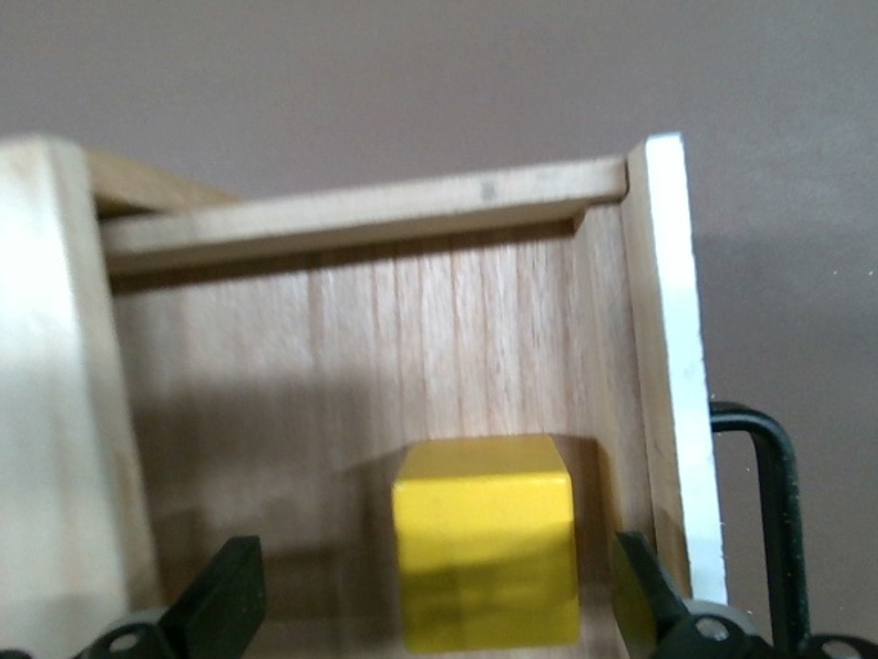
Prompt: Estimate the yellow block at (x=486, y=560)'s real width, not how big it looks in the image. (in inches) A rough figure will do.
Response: 2

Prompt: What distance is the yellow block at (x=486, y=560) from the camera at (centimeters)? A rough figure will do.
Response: 15

